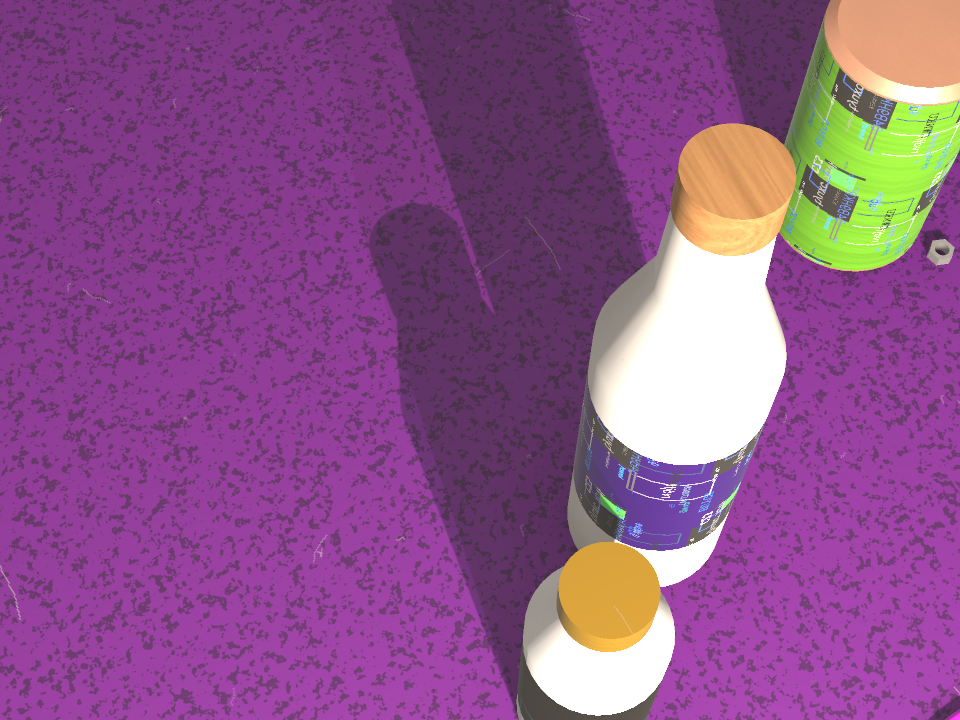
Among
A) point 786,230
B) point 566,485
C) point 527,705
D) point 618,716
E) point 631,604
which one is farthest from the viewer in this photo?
point 786,230

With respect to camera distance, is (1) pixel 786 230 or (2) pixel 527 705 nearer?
(2) pixel 527 705

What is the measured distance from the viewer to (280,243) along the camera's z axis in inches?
25.13

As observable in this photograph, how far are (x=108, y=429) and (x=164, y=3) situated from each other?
0.224 m

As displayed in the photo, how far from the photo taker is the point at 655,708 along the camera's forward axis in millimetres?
543

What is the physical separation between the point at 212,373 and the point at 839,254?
266 millimetres

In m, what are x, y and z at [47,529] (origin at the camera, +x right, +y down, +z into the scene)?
(-0.169, 0.066, 0.575)

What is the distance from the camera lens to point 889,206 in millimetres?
585

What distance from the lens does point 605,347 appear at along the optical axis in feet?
1.473

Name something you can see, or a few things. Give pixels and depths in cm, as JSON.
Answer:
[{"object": "bottle", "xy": [686, 361], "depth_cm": 42.5}]

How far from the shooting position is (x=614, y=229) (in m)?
0.643

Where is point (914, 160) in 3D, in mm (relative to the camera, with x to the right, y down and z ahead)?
(165, -76, 559)

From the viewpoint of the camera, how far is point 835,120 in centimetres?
55.6

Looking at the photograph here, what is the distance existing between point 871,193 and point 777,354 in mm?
162

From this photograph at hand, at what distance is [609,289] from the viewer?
0.628 metres

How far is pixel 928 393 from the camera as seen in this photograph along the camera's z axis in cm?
60.5

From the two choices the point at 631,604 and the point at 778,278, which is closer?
the point at 631,604
